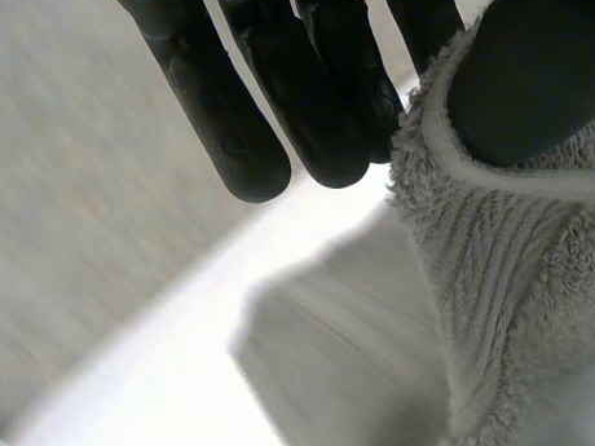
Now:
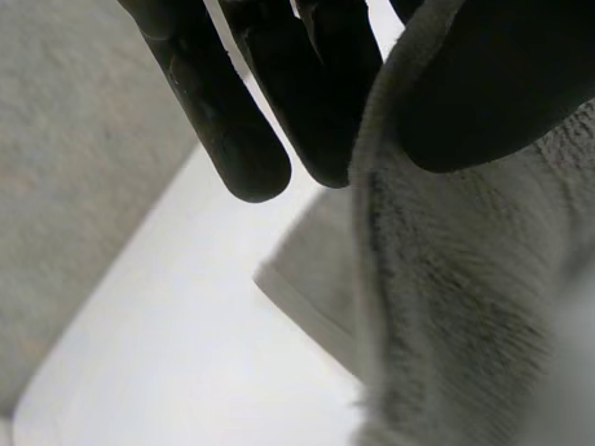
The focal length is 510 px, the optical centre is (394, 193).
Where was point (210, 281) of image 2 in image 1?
[206, 365]
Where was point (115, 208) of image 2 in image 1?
[166, 251]
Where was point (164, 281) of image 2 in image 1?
[174, 345]
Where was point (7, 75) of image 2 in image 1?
[104, 107]
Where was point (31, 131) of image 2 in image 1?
[110, 161]
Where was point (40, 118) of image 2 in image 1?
[122, 151]
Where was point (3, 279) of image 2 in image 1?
[43, 296]
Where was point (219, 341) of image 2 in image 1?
out of view
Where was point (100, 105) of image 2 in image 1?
[179, 150]
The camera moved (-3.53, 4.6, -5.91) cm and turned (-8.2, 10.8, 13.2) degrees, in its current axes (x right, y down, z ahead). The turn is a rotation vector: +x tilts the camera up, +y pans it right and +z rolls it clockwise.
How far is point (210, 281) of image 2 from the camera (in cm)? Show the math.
Same point in image 1: (206, 365)
Lens distortion: small
Corrected for the turn = (206, 365) rotated by (8.2, -10.8, -13.2) degrees = (139, 349)
Disparity in x = 139 - 210 = -71 px
Pixels from centre = 139 - 394 = -255 px
Depth = (focal length * move right - pixels from centre * move ahead) / disparity = (510 * (-3.53) - (-255) * (-5.91)) / (-71) = (-1800.3 - 1507.05) / (-71) = -3307.35 / (-71) = 46.6 cm
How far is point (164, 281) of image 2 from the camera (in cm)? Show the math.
Same point in image 1: (174, 345)
Lens distortion: small
Corrected for the turn = (174, 345) rotated by (8.2, -10.8, -13.2) degrees = (98, 339)
Disparity in x = 98 - 164 = -66 px
Pixels from centre = 98 - 394 = -296 px
Depth = (focal length * move right - pixels from centre * move ahead) / disparity = (510 * (-3.53) - (-296) * (-5.91)) / (-66) = (-1800.3 - 1749.36) / (-66) = -3549.66 / (-66) = 53.8 cm
